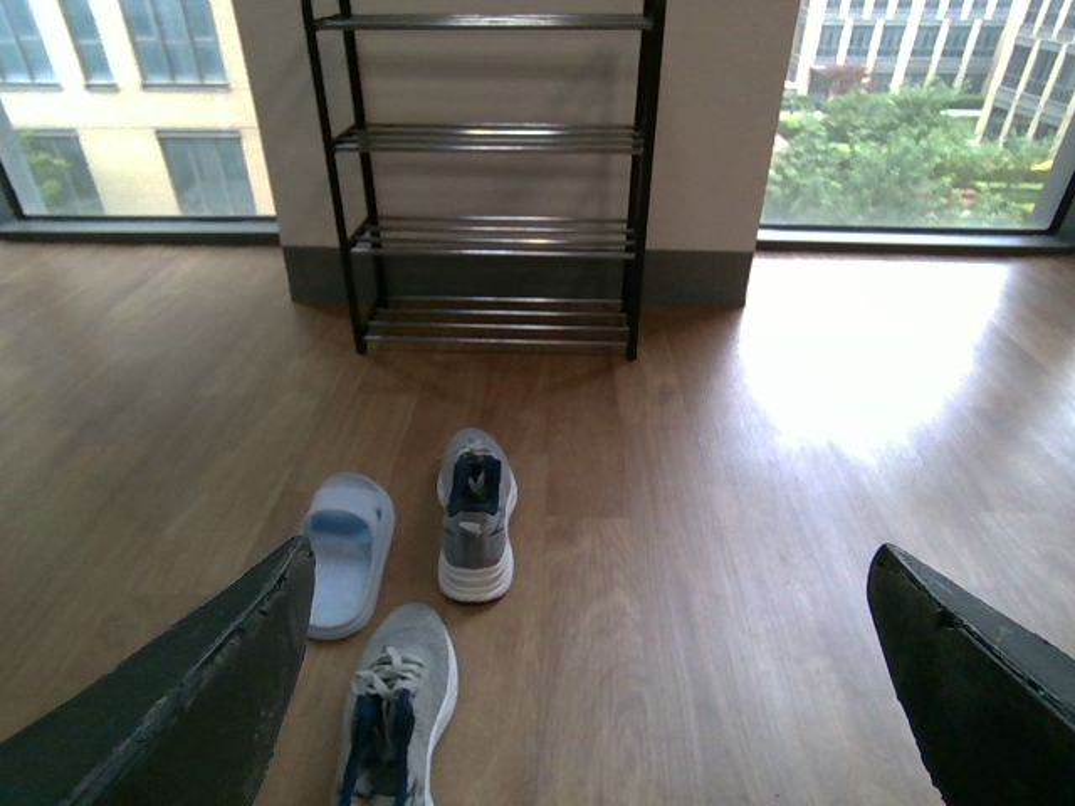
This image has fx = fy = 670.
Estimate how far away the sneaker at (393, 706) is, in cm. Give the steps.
Actual span ≈ 8.8 cm
Edges: (346, 700), (449, 715)
Span in the image = sqrt((449 - 346)^2 + (715 - 700)^2) = 104 px
Distance from the camera = focal length * actual span / span in the image = 670 * 8.8 / 104 = 56.7 cm
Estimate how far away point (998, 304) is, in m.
1.43
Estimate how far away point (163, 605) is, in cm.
72.5
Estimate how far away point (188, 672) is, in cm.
7.0
